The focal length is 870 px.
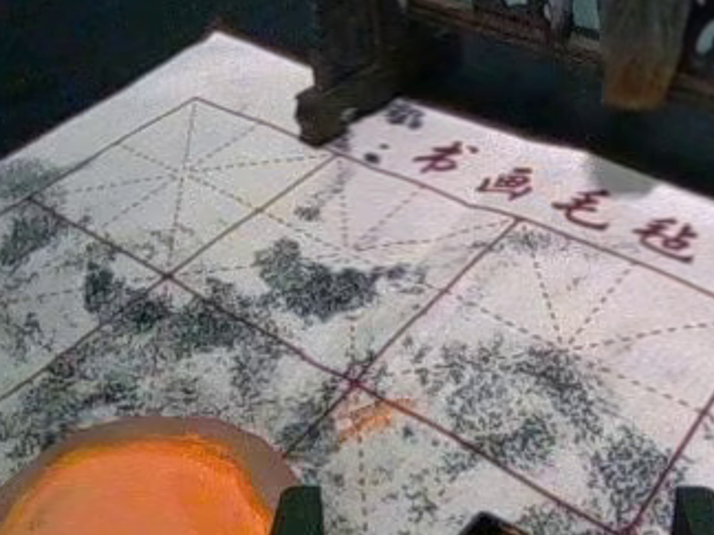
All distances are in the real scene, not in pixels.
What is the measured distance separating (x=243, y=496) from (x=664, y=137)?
0.234 meters

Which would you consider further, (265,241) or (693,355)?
(265,241)

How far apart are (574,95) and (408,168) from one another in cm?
9.0

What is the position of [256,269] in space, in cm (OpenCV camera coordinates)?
(-3.8, 0.1, 34.1)

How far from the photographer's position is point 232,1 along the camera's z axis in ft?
1.752

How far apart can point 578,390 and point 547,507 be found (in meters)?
0.044

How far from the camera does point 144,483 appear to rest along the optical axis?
25.2 centimetres

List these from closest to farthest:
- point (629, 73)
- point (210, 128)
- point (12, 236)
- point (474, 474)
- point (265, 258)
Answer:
point (474, 474), point (629, 73), point (265, 258), point (12, 236), point (210, 128)

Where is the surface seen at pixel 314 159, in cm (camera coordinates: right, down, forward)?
(-1.8, -4.8, 39.2)

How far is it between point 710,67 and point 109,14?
385mm

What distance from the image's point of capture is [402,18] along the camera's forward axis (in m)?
0.380

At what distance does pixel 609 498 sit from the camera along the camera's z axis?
0.241 metres

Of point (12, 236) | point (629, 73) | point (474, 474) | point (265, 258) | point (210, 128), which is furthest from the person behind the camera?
point (210, 128)

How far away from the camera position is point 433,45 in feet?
1.377

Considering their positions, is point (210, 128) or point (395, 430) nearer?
point (395, 430)

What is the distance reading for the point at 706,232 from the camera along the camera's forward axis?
31.4cm

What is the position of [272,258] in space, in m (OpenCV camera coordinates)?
(-0.032, -0.004, 0.344)

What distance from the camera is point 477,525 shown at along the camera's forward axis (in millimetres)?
196

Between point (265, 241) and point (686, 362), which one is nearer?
point (686, 362)

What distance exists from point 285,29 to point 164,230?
0.175 meters

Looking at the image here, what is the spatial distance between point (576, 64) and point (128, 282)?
0.192 metres

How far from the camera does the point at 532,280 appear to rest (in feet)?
1.017

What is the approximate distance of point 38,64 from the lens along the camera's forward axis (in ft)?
1.649
